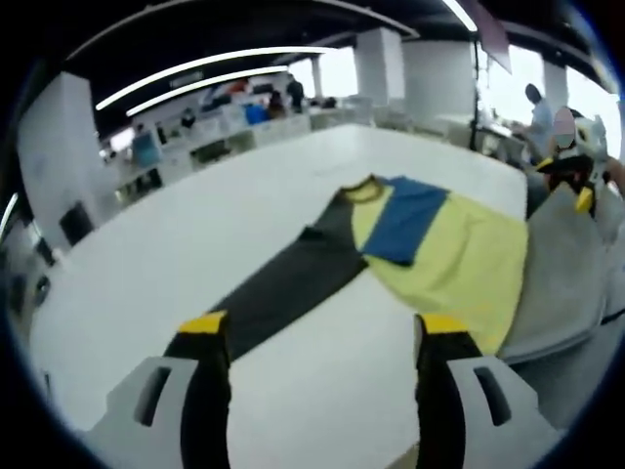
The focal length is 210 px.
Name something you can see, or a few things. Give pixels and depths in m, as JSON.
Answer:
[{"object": "dark grey long sleeve", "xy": [293, 283], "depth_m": 0.302}, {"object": "large white table", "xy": [175, 264], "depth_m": 0.359}]

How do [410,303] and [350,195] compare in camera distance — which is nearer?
[410,303]

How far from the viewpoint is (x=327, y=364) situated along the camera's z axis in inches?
7.86

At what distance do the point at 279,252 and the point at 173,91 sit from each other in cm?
671.2

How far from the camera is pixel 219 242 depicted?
0.41 metres

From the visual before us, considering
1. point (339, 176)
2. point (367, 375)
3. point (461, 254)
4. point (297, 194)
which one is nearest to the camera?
point (367, 375)

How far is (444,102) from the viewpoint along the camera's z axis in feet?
10.86

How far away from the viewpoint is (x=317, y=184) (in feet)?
1.89

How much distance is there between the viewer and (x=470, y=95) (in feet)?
9.02

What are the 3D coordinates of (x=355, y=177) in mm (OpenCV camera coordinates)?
(106, -152, 592)

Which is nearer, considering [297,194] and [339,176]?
[297,194]

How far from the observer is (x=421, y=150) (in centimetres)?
77.4

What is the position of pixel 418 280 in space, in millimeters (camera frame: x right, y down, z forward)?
(143, 75, 271)

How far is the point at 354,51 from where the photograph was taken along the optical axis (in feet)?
11.37

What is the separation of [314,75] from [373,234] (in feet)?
20.55

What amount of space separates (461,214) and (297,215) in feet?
1.21

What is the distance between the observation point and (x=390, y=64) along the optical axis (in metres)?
3.17

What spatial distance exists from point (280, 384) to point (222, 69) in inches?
264.07
